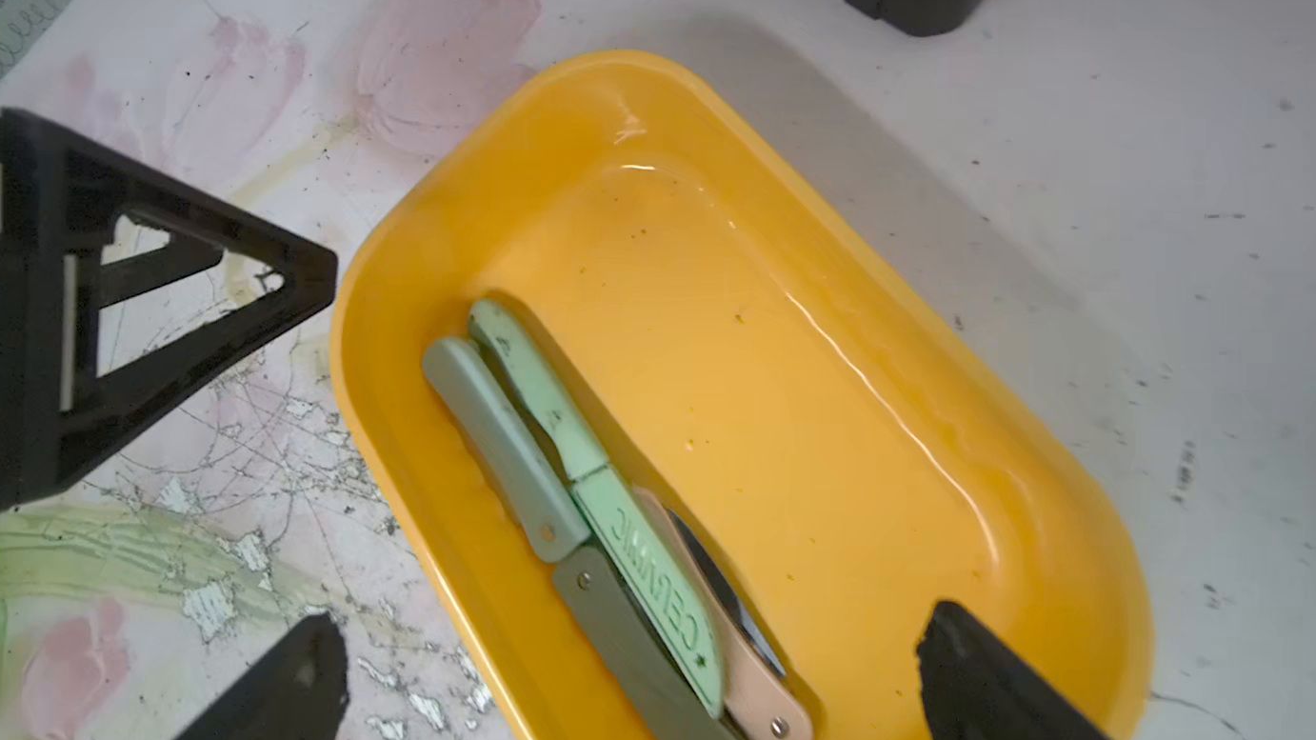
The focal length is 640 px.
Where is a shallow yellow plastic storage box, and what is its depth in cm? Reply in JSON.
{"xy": [775, 387], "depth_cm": 24.6}
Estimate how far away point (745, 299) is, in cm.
25.6
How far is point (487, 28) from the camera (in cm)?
32.1
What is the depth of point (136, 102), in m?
0.372
